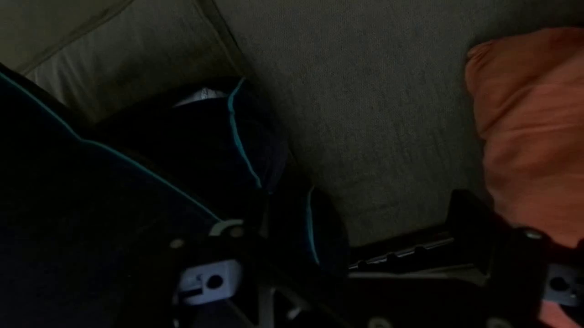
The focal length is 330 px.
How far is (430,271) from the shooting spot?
507 millimetres

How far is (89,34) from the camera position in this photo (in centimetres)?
50.4

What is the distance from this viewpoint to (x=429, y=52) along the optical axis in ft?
1.418

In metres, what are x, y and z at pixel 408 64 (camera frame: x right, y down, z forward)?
(0.151, -0.133, 0.442)

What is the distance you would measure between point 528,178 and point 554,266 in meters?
0.256

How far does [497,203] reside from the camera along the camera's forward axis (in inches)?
14.86

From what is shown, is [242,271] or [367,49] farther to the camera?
[367,49]

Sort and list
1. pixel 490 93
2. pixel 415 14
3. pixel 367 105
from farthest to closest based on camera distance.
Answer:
pixel 367 105
pixel 415 14
pixel 490 93

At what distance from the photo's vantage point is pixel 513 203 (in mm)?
339

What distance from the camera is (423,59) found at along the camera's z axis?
436 mm

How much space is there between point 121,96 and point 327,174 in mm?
335

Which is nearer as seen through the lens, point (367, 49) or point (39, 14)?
point (367, 49)

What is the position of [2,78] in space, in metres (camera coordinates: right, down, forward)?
(-0.277, -0.083, 0.318)

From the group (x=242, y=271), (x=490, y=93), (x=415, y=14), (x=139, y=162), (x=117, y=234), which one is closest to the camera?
(x=242, y=271)

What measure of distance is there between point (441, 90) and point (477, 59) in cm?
5.5

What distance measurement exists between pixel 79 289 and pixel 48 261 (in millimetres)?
37

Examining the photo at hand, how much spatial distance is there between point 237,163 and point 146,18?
263mm

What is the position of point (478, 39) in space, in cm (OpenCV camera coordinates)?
(23.0, -15.7, 41.7)

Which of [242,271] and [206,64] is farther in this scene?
[206,64]

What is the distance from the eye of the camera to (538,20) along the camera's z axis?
400mm

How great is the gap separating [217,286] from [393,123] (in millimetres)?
407

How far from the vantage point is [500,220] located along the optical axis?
12.7 cm

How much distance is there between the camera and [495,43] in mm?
398
